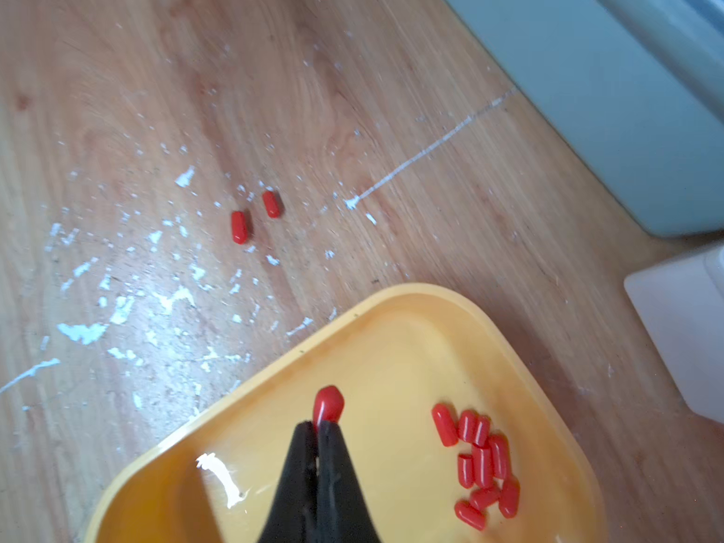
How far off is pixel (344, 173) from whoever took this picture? about 259 millimetres
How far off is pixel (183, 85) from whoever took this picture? about 263 millimetres
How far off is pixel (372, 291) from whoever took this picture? about 244 millimetres
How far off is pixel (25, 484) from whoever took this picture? about 200 millimetres
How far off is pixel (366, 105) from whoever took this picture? about 272 millimetres
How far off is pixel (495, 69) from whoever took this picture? about 287 millimetres
